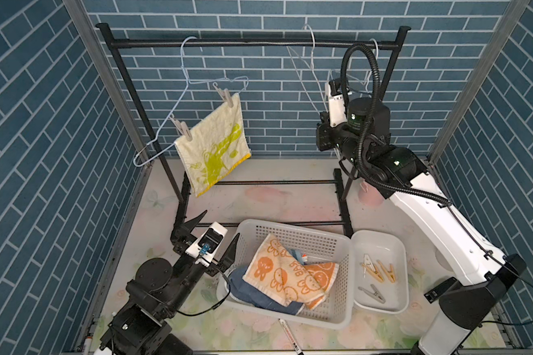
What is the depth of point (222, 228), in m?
0.555
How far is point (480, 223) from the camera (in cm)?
99.7
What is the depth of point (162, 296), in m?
0.489
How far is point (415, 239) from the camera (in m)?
1.004
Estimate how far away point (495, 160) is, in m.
0.922
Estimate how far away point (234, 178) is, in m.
1.160
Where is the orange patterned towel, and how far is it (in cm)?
(276, 274), 82.4 cm
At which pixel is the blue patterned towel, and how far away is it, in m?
(243, 290), 0.818 m
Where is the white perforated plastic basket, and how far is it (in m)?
(322, 245), 0.919 m
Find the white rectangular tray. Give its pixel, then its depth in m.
(380, 283), 0.900 m
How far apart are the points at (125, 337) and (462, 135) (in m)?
1.176
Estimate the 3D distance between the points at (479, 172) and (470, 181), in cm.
5.9
